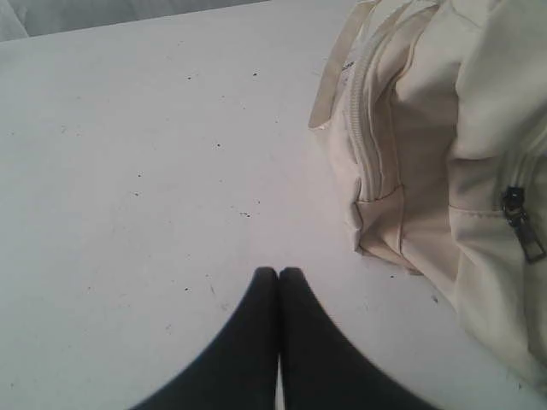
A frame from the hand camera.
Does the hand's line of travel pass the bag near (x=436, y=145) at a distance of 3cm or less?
no
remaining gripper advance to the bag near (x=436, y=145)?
4.2in
